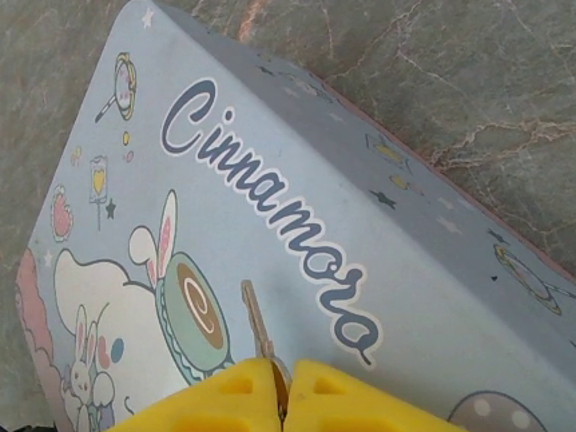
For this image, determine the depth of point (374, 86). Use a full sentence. In this image, the depth of point (374, 86) is roughly 18.4 cm.
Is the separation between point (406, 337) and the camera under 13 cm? yep
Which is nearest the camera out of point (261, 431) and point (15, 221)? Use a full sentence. Point (261, 431) and point (15, 221) differ in depth, and the closer of them is point (261, 431).
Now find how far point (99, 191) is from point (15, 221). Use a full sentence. Measured point to point, point (15, 221) and point (99, 191) are 29.5 cm apart.
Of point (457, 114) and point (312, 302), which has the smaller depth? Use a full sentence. Point (457, 114) and point (312, 302) differ in depth, and the closer of them is point (312, 302).
